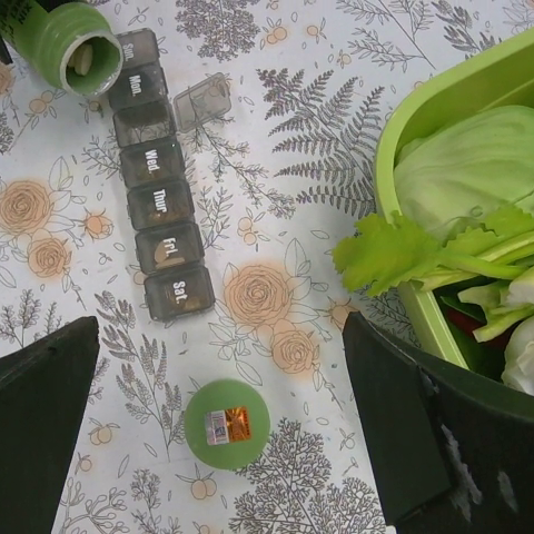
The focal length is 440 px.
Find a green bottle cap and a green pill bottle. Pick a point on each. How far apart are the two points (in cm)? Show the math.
Green bottle cap: at (226, 414), depth: about 24.8 cm
Green pill bottle: at (70, 45), depth: about 22.5 cm
Difference across the image: about 21.5 cm
Depth difference = 24.8 - 22.5 = 2.3 cm
Straight-line distance = sqrt(difference across the image^2 + depth difference^2) = sqrt(21.5^2 + 2.3^2) = 21.6 cm
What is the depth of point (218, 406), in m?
0.25
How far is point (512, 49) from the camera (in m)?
0.22
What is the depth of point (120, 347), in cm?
27.6
